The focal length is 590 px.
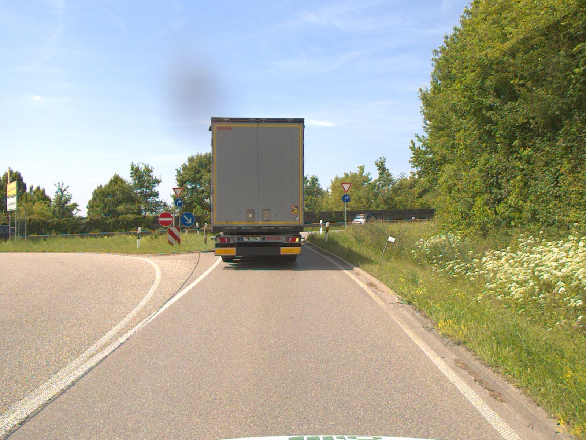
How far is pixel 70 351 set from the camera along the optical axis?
681 centimetres

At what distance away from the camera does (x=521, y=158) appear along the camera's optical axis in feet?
60.5

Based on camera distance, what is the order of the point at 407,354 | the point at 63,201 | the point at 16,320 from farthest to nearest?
the point at 63,201 > the point at 16,320 > the point at 407,354

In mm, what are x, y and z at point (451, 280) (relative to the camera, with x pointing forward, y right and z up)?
(13878, 3727, -1364)

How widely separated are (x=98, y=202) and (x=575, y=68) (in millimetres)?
65462

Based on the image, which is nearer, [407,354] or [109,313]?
[407,354]

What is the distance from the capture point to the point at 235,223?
1593 centimetres

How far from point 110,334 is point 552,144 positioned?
12488 mm

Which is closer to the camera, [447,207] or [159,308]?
[159,308]

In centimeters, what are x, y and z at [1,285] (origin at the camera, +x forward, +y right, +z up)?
(1398, -683, -146)

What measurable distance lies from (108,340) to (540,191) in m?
11.7

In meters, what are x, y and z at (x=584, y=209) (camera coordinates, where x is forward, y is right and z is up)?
(12.63, 6.27, 0.21)

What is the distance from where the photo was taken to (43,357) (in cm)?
657

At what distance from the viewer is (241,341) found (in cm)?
732

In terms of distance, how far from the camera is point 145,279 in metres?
14.4

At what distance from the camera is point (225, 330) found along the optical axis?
799cm

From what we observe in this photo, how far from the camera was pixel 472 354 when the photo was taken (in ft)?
20.4

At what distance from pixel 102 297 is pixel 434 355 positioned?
6864 millimetres

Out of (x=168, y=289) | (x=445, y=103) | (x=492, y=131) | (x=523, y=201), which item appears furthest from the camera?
(x=445, y=103)

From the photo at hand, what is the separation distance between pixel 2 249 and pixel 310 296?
2545 centimetres

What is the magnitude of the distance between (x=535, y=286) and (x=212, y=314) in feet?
17.6

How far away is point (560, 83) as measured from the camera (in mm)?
14124

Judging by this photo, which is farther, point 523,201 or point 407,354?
point 523,201
